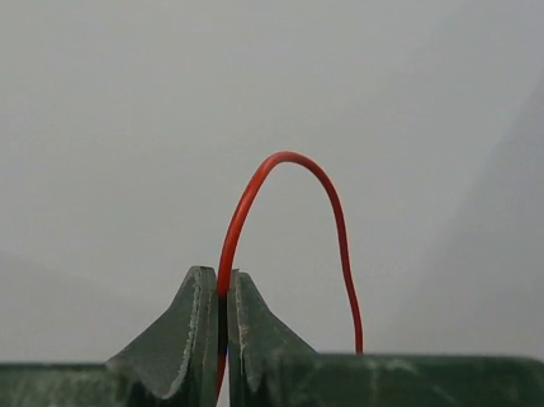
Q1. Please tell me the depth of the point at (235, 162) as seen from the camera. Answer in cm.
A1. Somewhere near 52.1 centimetres.

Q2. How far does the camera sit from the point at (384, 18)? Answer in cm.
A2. Roughly 51.5 centimetres.

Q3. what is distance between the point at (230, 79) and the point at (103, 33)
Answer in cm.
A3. approx 13.3 centimetres

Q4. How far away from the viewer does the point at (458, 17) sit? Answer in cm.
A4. Somewhere near 52.5 centimetres.

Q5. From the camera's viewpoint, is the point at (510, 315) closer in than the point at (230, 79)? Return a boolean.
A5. False

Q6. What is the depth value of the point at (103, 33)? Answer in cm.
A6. That's 48.3 centimetres.

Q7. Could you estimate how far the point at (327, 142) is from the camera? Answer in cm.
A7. About 53.2 centimetres from the camera.

